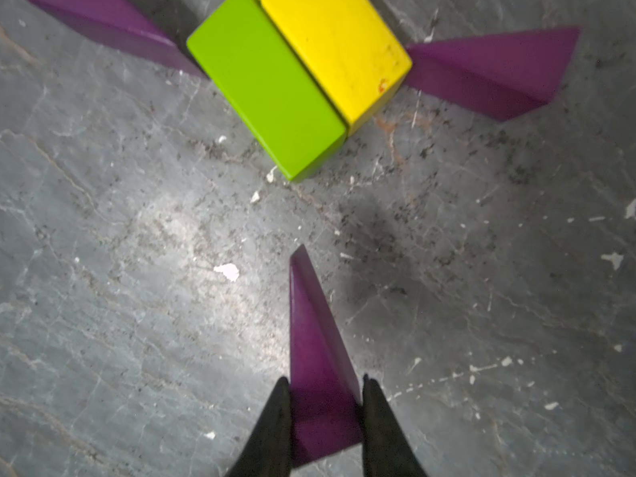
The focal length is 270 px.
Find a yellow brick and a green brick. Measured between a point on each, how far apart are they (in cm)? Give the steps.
Yellow brick: pixel (352, 54), depth: about 9.6 cm
Green brick: pixel (243, 52), depth: about 9.6 cm
Difference in the image plane: about 3.9 cm
Depth difference = 9.6 - 9.6 = 0.0 cm
Total distance = sqrt(difference in the image plane^2 + depth difference^2) = sqrt(3.9^2 + 0.0^2) = 3.9 cm
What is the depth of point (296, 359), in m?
0.083
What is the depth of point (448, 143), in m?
0.129
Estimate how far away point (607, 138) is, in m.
0.130
